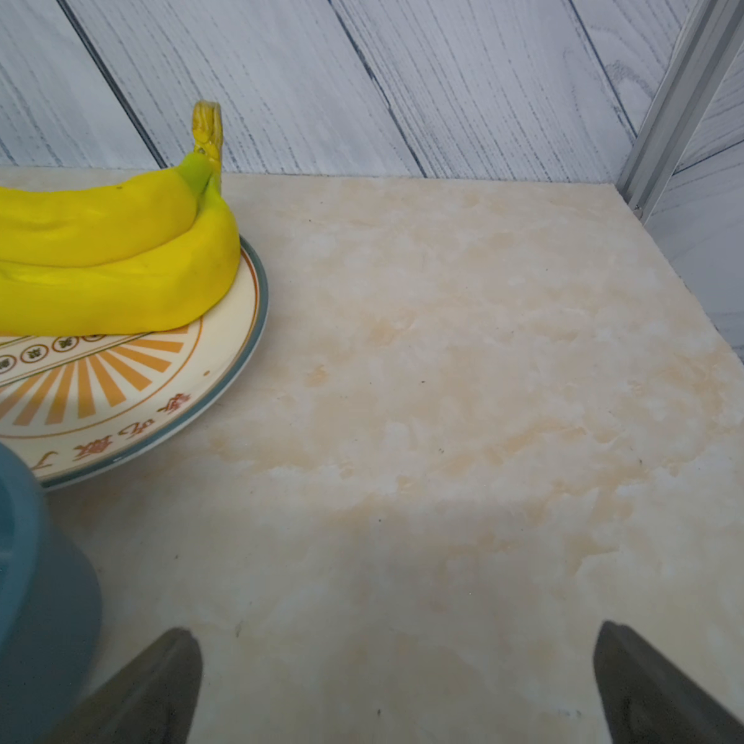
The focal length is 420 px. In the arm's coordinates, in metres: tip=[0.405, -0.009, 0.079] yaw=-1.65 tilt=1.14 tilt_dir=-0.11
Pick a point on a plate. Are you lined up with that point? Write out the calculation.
Plate: at (80, 401)
Going straight down, the gripper lands at: (389, 675)
Error right in the picture ≈ -0.147 m
Error up in the picture ≈ 0.098 m
Picture right, in the arm's axes = (cos(yaw), sin(yaw)) = (cos(-1.65), sin(-1.65)) = (-0.079, -0.997)
Picture up, in the arm's axes = (-sin(yaw), cos(yaw)) = (0.997, -0.079)
Move = error right × picture right + error up × picture up = -0.147 × (-0.079, -0.997) + 0.098 × (0.997, -0.079) = (0.109, 0.139) m
New position = tip + move = (0.405, -0.009) + (0.109, 0.139) = (0.514, 0.130) m
Length of the move = √(0.109² + 0.139²) = 0.177 m
Lined up (within 0.02 m)? 0.177 ≥ 0.02, so no
